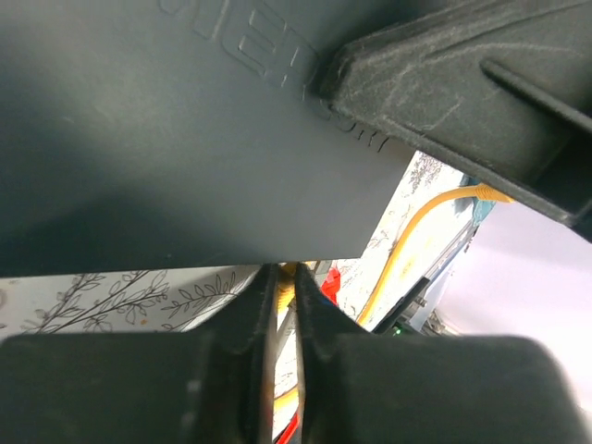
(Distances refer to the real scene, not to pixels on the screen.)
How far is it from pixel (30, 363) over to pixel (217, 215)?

approximately 5.3 cm

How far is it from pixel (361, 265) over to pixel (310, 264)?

approximately 11.1 cm

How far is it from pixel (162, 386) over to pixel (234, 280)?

approximately 11.4 cm

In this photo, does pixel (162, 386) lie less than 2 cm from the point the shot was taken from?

no

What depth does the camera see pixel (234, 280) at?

approximately 14.5 cm

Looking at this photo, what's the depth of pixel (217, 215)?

approximately 8.3 cm

